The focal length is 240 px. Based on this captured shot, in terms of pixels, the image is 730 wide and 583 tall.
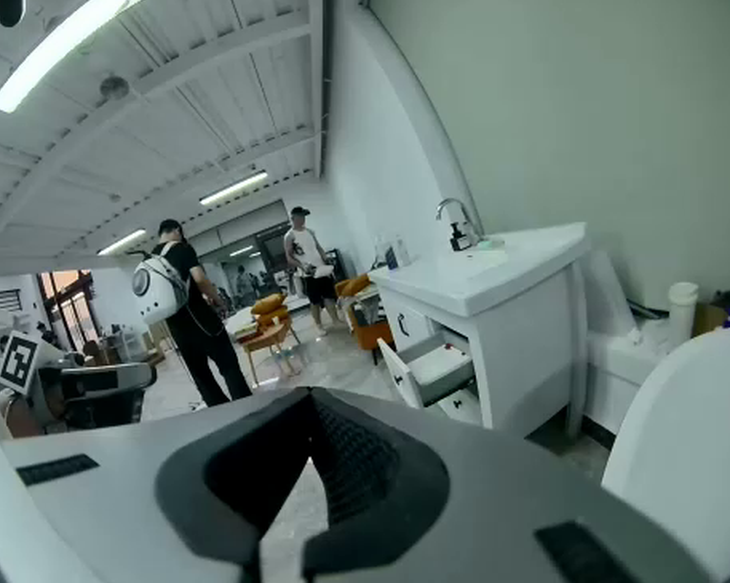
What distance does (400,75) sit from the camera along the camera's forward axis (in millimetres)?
1153

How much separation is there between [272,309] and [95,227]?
3.553 m

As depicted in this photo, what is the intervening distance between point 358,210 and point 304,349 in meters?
1.895

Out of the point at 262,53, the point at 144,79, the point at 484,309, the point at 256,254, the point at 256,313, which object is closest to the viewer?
the point at 484,309

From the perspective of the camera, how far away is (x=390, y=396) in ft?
4.973

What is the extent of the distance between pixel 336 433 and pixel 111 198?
4.183 metres

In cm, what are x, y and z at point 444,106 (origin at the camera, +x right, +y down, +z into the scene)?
(48.1, -99.4, 111.4)

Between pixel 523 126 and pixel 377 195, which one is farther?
pixel 377 195

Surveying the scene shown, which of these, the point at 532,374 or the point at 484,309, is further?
the point at 532,374

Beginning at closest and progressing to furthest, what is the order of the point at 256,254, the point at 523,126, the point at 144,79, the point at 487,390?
1. the point at 487,390
2. the point at 523,126
3. the point at 144,79
4. the point at 256,254

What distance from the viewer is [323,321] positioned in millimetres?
3387

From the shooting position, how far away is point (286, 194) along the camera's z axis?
12.460ft

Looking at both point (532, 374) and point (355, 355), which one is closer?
point (532, 374)

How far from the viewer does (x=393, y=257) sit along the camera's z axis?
1.363 m

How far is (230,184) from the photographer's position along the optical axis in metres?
3.049

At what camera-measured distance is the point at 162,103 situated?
1299 millimetres

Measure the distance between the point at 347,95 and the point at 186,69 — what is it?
1.374 m

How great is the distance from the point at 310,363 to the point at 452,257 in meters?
1.806

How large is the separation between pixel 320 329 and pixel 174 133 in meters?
3.006

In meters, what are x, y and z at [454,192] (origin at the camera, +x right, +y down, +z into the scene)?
(0.521, -0.547, 1.298)

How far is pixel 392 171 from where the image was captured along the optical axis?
1720 mm

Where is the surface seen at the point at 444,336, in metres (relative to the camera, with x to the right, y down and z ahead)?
(0.299, 0.167, 0.905)

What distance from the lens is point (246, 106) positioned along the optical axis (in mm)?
1987
